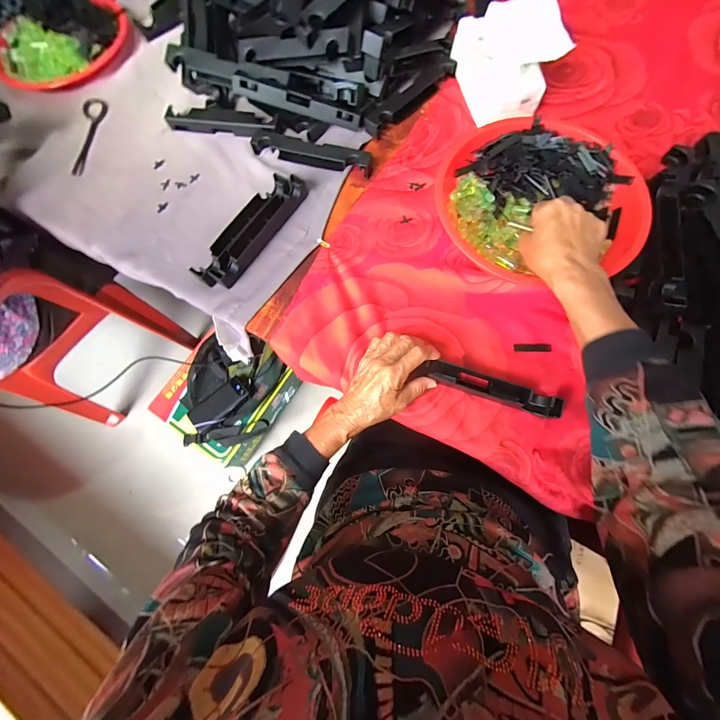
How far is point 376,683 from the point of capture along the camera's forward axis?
0.607 ft

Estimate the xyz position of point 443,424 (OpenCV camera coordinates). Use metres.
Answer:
(0.103, 0.079, 0.399)

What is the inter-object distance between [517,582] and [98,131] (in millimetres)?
893

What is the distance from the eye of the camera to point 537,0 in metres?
0.475

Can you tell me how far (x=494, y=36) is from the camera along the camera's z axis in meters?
0.484

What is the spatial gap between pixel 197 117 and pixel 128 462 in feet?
3.503

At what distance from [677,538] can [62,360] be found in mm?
1070

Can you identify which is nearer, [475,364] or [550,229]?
[550,229]

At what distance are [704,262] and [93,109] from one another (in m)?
0.993

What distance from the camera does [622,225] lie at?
1.336 ft

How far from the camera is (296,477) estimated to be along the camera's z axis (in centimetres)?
35.8

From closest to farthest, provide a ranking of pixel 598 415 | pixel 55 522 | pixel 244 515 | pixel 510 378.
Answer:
1. pixel 598 415
2. pixel 244 515
3. pixel 510 378
4. pixel 55 522

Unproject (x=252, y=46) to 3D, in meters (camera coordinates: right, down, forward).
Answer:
(-0.172, -0.500, 0.517)

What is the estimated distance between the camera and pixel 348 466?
49.0cm

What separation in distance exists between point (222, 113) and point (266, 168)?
0.150 metres

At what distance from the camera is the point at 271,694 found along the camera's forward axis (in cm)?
17.6

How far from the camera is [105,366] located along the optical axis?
903 millimetres

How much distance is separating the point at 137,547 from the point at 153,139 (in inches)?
49.84

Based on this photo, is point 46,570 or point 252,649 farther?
point 46,570

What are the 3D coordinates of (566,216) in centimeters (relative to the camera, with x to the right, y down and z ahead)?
(21.7, -15.1, 33.9)

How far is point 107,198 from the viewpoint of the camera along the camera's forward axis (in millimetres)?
527

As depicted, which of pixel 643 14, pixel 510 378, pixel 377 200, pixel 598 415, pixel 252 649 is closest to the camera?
pixel 252 649

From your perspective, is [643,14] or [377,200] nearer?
[377,200]
